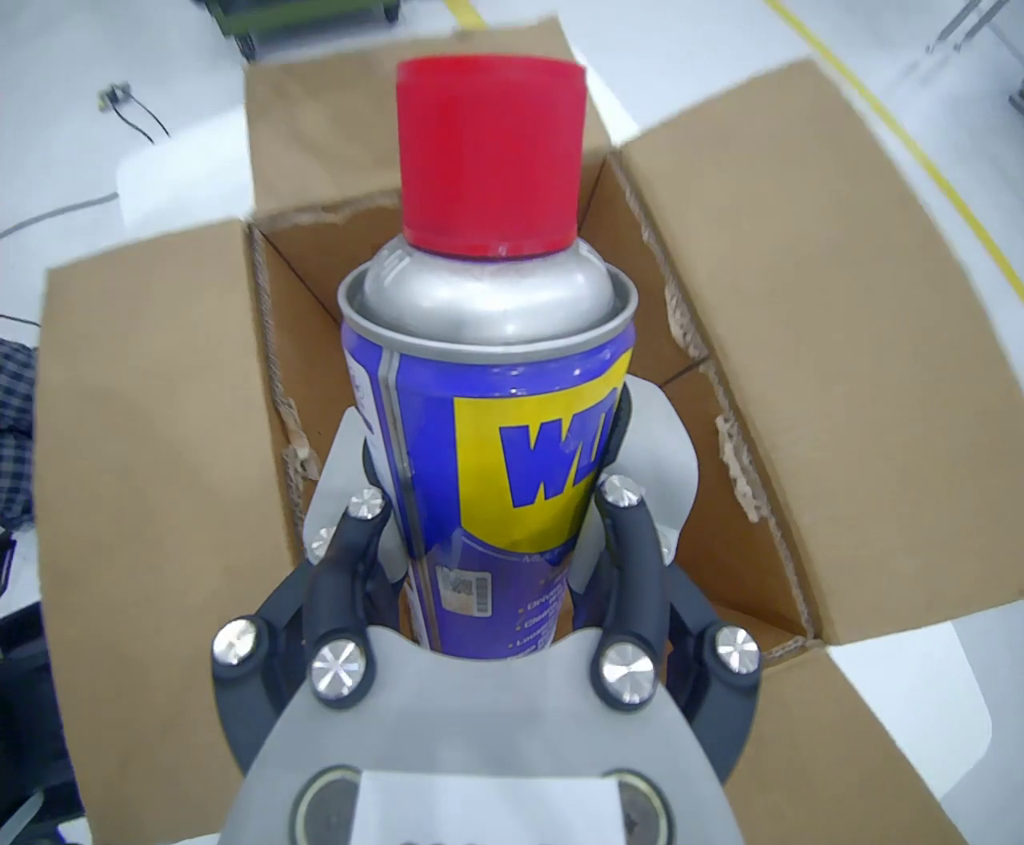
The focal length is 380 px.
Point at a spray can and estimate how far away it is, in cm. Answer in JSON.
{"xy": [489, 330], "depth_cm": 6.5}
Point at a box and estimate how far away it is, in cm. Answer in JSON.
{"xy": [826, 356], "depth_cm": 18.3}
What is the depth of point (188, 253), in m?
0.207
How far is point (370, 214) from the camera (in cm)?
23.6
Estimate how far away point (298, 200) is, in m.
0.223
